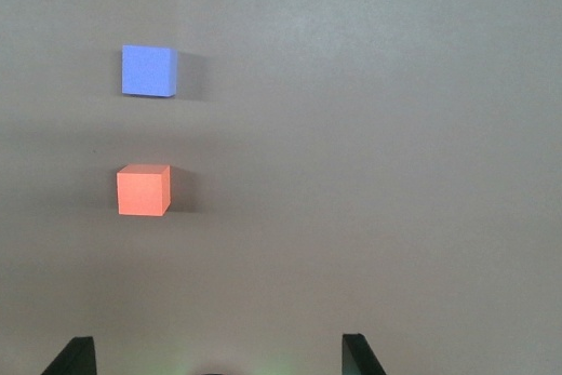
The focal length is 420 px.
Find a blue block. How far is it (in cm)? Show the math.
Position in the image: (149, 68)
Endpoints: (149, 47), (149, 95)
Size in pixels = 95 - 47 = 48 px
True size: about 6.0 cm
Depth = focal length * true size / size in pixels = 420 * 6.0 / 48 = 52.5 cm
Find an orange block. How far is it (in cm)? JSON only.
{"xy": [142, 183], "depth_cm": 57.0}
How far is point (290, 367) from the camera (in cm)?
72.7
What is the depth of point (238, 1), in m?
0.56
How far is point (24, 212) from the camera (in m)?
0.65
